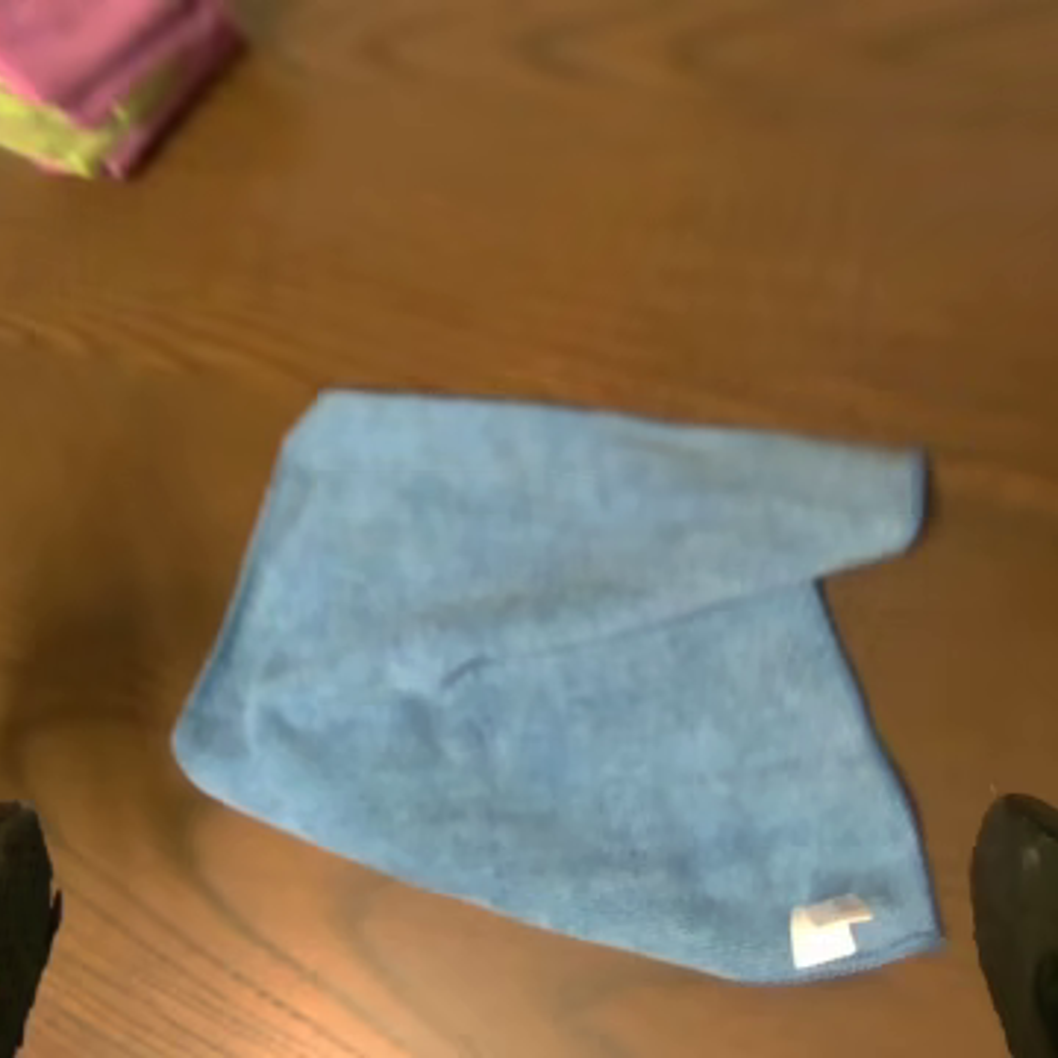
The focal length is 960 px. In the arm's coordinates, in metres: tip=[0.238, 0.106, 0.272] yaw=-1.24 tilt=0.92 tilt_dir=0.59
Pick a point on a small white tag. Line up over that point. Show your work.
Small white tag: pixel (821, 921)
Spot straight below the gripper: (750, 950)
Error right in the picture ≈ 0.025 m
Error up in the picture ≈ 0.009 m
Picture right, in the arm's axes = (cos(yaw), sin(yaw)) = (cos(-1.24), sin(-1.24)) = (0.325, -0.946)
Picture up, in the arm's axes = (-sin(yaw), cos(yaw)) = (0.946, 0.325)
Move = error right · picture right + error up · picture up = 0.025 · (0.325, -0.946) + 0.009 · (0.946, 0.325) = (0.017, -0.021) m
New position = tip + move = (0.238, 0.106) + (0.017, -0.021) = (0.255, 0.085) m
Distance to move = √(0.017² + (-0.021)²) = 0.027 m
Lined up already (within 0.02 m)? 0.027 ≥ 0.02, so no
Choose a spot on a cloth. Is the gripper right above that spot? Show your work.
Cloth: pixel (527, 703)
Spot straight below the gripper: (750, 950)
Error right in the picture ≈ -0.079 m
Error up in the picture ≈ 0.095 m
Picture right, in the arm's axes = (cos(yaw), sin(yaw)) = (cos(-1.24), sin(-1.24)) = (0.325, -0.946)
Picture up, in the arm's axes = (-sin(yaw), cos(yaw)) = (0.946, 0.325)
Move = error right · picture right + error up · picture up = -0.079 · (0.325, -0.946) + 0.095 · (0.946, 0.325) = (0.064, 0.106) m
New position = tip + move = (0.238, 0.106) + (0.064, 0.106) = (0.302, 0.212) m
Distance to move = √(0.064² + 0.106²) = 0.124 m
Lined up (within 0.02 m)? 0.124 ≥ 0.02, so no
